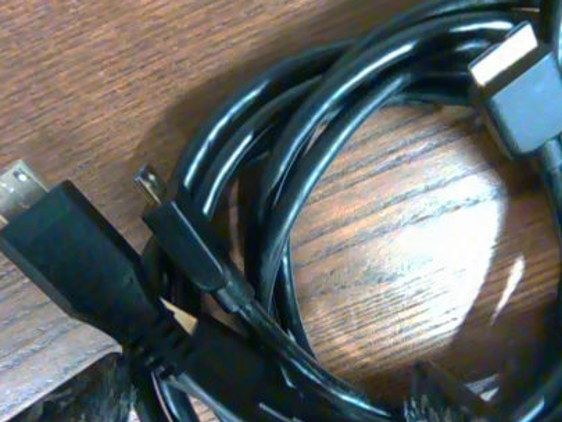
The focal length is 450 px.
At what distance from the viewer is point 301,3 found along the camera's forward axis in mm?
109

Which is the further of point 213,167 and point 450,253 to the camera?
point 450,253

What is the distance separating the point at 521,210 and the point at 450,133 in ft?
0.096

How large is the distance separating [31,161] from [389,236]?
0.091 m

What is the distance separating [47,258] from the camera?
0.082 meters

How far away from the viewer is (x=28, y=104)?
106 millimetres

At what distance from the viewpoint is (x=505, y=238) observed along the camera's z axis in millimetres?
122

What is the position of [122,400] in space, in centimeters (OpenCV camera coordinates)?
(-3.2, 3.8, 9.0)

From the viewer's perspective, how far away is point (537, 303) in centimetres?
12.6

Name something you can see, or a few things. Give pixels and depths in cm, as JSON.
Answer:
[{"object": "broad plug", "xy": [63, 250], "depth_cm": 8.3}]

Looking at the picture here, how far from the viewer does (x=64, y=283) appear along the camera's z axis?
0.274ft

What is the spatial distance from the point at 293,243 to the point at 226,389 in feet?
0.129

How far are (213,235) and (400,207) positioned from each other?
0.168 ft

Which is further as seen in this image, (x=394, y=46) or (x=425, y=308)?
(x=425, y=308)

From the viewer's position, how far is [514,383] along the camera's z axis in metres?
0.126

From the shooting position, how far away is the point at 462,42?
0.097 m

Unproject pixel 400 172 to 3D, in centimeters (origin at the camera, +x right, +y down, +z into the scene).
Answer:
(3.1, -1.0, 11.7)

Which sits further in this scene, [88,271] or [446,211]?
[446,211]
